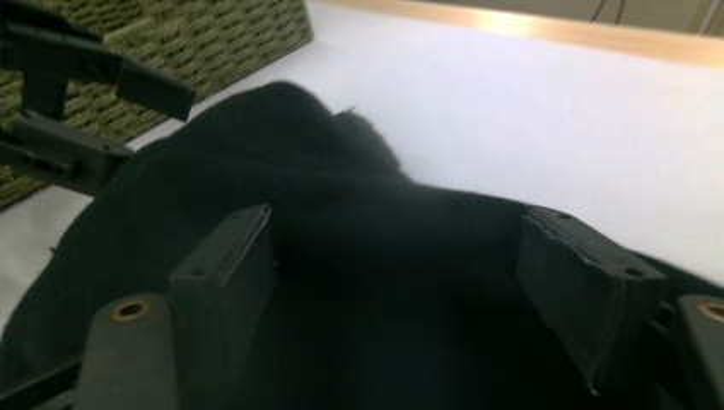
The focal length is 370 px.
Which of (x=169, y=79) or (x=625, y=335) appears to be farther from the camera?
(x=169, y=79)

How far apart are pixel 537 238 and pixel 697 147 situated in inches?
7.49

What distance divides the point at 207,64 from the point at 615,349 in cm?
34.8

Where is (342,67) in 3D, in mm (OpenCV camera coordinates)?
(-18, -126, 341)

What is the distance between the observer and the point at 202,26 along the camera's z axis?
310 millimetres

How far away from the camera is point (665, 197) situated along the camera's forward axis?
0.613 ft

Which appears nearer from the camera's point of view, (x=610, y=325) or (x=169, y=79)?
(x=610, y=325)

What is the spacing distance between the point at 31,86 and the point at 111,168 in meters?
0.065

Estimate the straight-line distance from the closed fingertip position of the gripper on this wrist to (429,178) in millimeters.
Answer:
115

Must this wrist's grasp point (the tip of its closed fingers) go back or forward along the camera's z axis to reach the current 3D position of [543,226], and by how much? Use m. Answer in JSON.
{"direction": "back", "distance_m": 0.024}

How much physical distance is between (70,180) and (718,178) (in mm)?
323

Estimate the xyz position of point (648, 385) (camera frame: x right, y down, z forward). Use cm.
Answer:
(5.4, 3.4, 6.9)

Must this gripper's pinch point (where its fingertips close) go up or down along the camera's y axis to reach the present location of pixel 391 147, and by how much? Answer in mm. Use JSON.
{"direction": "up", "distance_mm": 44}

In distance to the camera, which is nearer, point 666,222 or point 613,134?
point 666,222

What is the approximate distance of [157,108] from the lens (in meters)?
0.216

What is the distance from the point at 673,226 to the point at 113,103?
36.8 cm

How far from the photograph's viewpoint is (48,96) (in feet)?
0.630

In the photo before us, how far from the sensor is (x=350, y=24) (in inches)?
16.12

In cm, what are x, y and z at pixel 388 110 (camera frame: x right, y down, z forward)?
(2.0, -7.1, 28.0)

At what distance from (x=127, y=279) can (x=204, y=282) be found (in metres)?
0.095

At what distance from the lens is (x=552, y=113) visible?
247mm

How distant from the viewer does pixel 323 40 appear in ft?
1.284

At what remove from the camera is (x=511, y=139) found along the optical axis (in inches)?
9.28

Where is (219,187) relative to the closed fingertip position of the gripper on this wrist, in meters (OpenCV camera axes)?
(-0.073, -0.014, 0.054)

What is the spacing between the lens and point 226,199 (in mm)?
166

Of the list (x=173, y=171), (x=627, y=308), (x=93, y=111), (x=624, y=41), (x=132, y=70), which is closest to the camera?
(x=627, y=308)

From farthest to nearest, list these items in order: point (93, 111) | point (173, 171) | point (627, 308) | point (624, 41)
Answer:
point (624, 41), point (93, 111), point (173, 171), point (627, 308)
